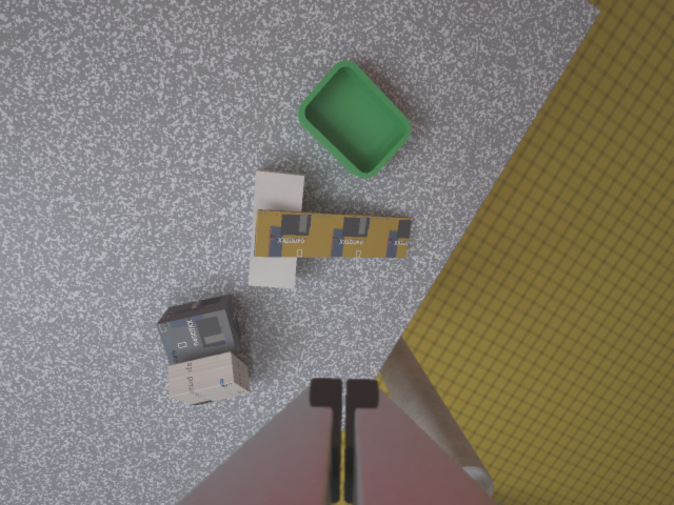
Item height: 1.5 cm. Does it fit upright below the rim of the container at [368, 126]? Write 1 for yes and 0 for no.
1
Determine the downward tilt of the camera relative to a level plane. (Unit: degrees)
~74°
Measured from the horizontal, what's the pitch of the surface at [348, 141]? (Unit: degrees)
~0°
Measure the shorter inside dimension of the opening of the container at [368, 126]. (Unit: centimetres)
~7.0 cm
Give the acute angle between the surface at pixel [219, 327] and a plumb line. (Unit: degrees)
~90°
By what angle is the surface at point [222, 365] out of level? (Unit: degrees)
~41°
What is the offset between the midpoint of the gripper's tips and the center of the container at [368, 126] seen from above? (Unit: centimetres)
~12.2 cm
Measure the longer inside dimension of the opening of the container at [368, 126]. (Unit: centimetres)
~9.9 cm
